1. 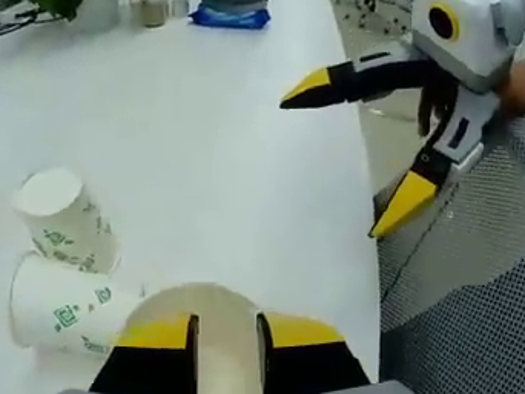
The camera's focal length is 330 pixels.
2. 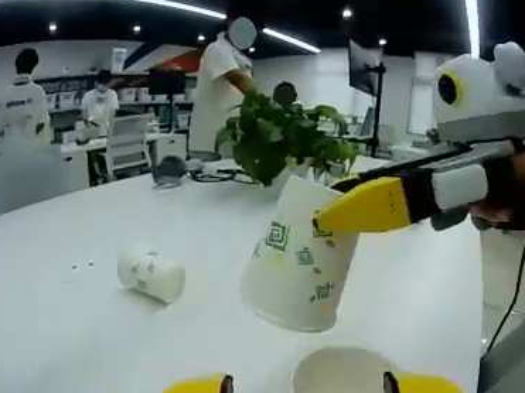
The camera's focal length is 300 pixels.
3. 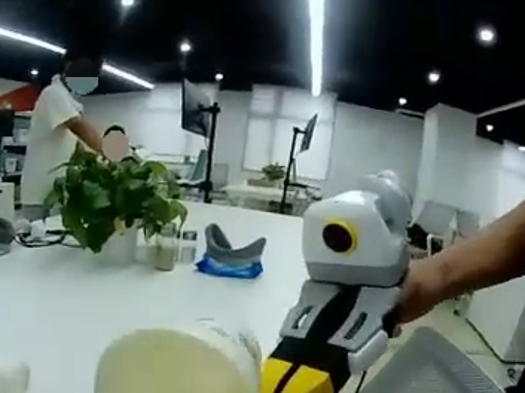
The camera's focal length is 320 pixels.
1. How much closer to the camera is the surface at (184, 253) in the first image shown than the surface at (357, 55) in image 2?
68.1 inches.
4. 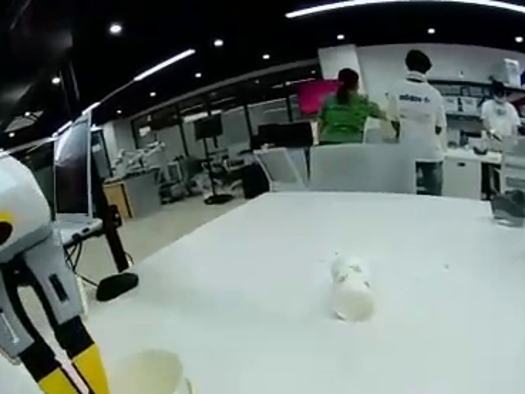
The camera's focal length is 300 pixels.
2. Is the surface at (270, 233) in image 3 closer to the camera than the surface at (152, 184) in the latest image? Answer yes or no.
Yes.
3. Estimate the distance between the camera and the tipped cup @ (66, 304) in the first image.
6.3 inches.
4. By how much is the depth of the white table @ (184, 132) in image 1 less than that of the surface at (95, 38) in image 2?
158.5 inches.
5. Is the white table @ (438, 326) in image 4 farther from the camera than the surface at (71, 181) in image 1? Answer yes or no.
Yes.
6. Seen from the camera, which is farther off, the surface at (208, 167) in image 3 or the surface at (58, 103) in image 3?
The surface at (208, 167) in image 3.
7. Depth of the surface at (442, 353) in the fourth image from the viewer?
11.2 inches.
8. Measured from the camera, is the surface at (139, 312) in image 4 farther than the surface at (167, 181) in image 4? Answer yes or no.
No.
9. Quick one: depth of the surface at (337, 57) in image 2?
220.4 inches.
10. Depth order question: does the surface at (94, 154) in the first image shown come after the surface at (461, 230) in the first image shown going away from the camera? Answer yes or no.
Yes.
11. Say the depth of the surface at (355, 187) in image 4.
46.0 inches.
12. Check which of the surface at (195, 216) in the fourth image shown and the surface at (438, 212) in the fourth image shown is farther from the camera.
The surface at (195, 216) in the fourth image shown.
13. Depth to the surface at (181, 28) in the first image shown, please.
24.9 inches.
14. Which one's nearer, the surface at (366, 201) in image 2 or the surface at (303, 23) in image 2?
The surface at (366, 201) in image 2.
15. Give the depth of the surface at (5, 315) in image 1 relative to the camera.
7.6 inches.
